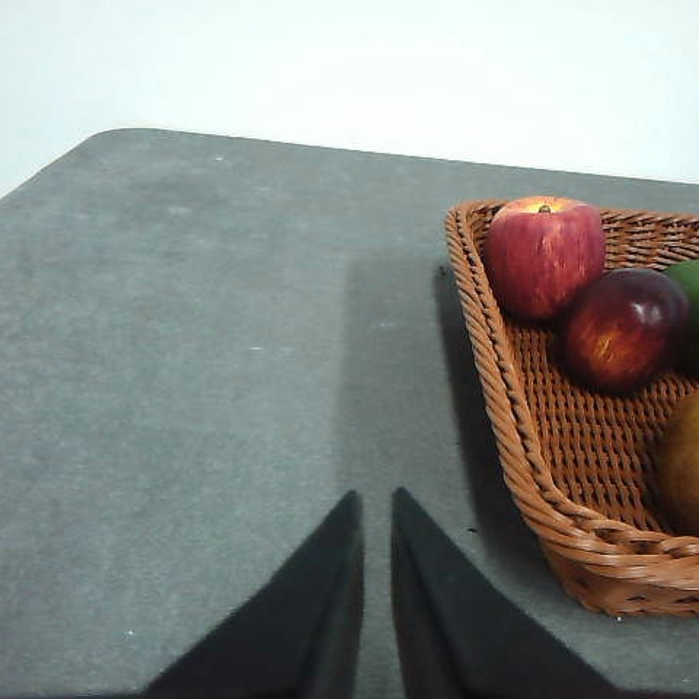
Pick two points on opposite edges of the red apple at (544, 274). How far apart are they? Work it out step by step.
Actual size ≈ 7.0 cm
Opposite edges: (544, 197), (544, 318)
Size in the image = 318 - 197 = 121 px
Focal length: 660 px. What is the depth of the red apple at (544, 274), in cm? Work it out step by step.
Distance from the camera = focal length * actual size / size in the image = 660 * 7.0 / 121 = 38.2 cm
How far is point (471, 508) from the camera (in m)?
0.282
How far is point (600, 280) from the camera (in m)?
0.345
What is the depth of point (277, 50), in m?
0.652
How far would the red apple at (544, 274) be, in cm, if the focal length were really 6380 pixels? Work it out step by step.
Distance from the camera = focal length * actual size / size in the image = 6380 * 7.0 / 121 = 369.1 cm
